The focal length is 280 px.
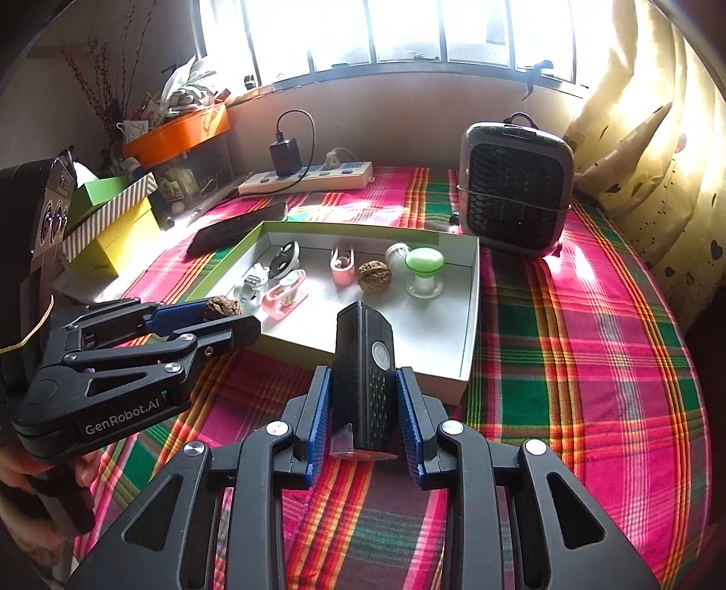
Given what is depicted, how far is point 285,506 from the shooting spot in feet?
0.431

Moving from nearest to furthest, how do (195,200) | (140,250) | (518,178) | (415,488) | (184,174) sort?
1. (415,488)
2. (518,178)
3. (140,250)
4. (184,174)
5. (195,200)

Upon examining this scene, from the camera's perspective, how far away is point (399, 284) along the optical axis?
0.252 meters

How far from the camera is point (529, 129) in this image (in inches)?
7.34

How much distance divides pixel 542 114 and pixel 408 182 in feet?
1.073

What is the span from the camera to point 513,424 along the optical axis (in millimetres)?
149

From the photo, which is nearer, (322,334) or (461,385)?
(461,385)

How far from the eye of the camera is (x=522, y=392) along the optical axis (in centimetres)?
16.4

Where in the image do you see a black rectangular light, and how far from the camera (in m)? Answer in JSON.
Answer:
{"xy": [364, 363], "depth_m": 0.106}

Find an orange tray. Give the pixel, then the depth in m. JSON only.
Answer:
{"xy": [177, 132], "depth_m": 0.393}

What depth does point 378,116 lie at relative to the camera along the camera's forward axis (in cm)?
47.4

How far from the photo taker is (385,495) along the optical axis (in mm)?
133

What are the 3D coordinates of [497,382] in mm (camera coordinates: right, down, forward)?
(95, 54, 173)

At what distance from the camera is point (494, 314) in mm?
215

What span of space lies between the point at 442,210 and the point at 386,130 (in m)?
0.275

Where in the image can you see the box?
[470,318]

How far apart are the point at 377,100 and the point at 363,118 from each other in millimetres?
51

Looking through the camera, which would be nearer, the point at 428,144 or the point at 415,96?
the point at 415,96

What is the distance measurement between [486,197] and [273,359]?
24.3cm

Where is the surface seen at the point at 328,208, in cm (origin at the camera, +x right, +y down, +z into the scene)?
(-4.6, -13.9, 38.6)
